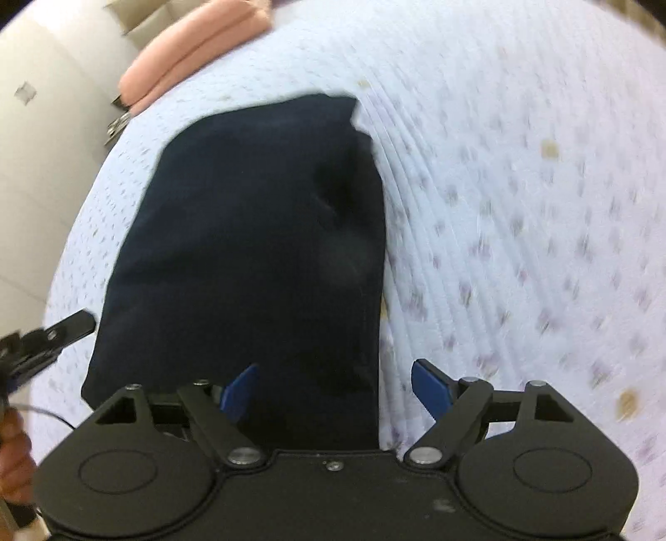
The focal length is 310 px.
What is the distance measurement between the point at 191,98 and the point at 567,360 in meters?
0.914

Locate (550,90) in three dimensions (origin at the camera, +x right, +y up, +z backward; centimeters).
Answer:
(28.4, 26.7, -26.7)

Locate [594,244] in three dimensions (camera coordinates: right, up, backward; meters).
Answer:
(0.225, 0.041, -0.196)

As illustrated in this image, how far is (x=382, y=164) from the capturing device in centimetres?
30.4

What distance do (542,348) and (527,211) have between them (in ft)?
0.400

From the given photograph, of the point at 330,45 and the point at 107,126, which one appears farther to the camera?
the point at 107,126

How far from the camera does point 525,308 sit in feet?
0.672

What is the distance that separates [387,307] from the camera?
246 mm

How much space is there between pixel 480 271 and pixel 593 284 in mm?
104

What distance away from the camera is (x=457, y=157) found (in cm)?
27.6

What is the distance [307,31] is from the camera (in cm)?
56.8

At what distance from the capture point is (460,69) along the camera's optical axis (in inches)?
13.01

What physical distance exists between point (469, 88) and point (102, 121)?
1986 mm

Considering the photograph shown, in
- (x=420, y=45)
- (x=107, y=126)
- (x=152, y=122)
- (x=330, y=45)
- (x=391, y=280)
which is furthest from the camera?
(x=107, y=126)

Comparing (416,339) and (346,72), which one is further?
(346,72)

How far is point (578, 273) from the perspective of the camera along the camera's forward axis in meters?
0.196

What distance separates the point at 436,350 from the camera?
0.719 feet

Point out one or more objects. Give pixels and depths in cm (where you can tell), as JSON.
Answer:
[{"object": "bedspread", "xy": [499, 207], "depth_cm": 24.2}, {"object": "garment", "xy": [258, 232]}]
